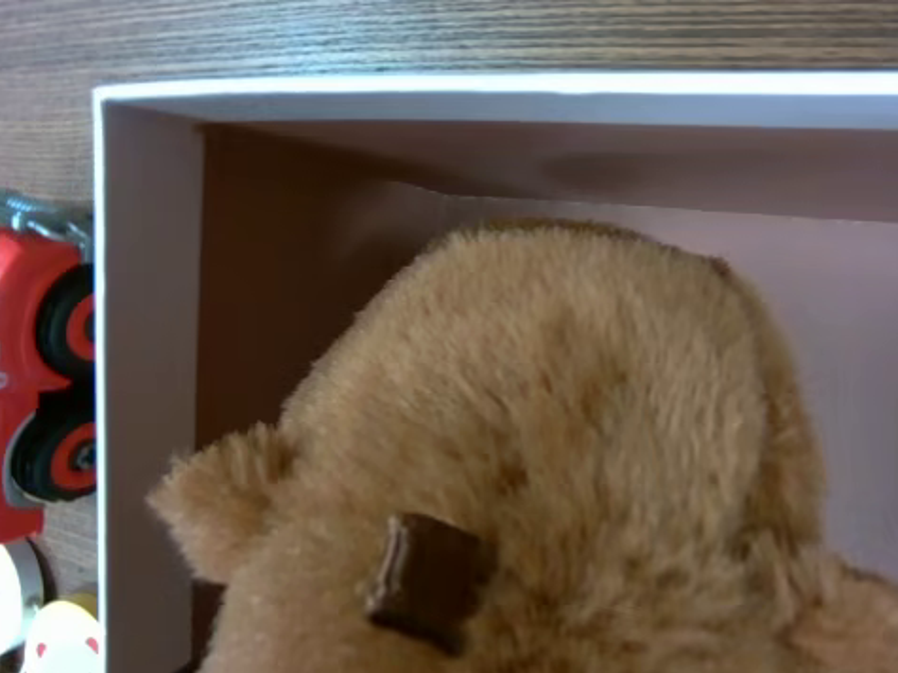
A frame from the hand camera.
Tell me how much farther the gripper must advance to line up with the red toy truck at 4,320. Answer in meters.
0.075

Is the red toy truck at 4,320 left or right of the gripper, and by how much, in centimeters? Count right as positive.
-13.5

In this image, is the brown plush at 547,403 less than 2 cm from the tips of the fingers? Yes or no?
no

